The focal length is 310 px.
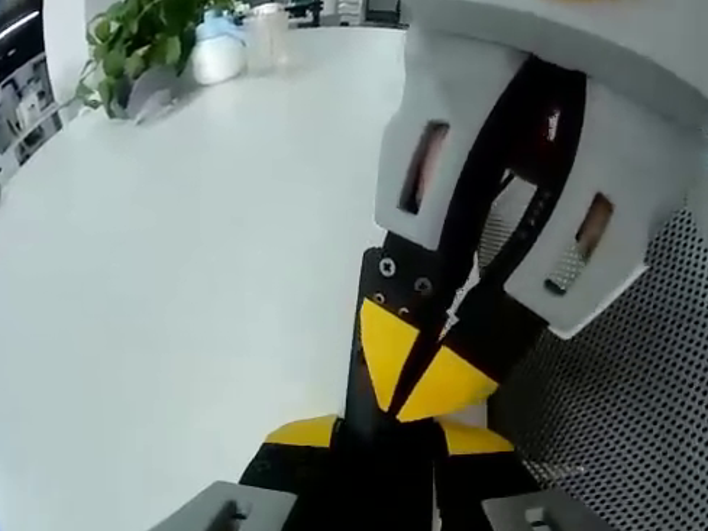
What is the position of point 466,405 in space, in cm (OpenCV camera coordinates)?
(3.8, 4.9, 9.3)

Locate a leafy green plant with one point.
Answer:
(151, 34)

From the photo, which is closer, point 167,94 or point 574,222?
point 574,222

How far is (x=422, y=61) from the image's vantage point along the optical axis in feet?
0.218

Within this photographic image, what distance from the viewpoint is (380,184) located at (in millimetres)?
90

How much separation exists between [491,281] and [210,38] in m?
0.621

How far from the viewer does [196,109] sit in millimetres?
379

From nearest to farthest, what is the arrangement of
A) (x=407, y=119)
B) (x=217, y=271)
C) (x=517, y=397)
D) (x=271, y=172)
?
(x=407, y=119) < (x=517, y=397) < (x=217, y=271) < (x=271, y=172)

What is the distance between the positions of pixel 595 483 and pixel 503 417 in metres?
0.071

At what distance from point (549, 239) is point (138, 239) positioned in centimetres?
25.1

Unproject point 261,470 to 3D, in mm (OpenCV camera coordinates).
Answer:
(-28, 59, 71)

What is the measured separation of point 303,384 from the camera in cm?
13.3

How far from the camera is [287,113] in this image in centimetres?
33.0

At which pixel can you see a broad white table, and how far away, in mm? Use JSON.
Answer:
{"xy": [158, 272], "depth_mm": 171}

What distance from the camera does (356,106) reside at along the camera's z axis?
13.22 inches

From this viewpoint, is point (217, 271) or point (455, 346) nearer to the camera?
point (455, 346)

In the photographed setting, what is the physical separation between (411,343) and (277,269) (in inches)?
3.98

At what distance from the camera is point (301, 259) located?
0.178 metres

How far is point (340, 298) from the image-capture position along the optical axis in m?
0.161
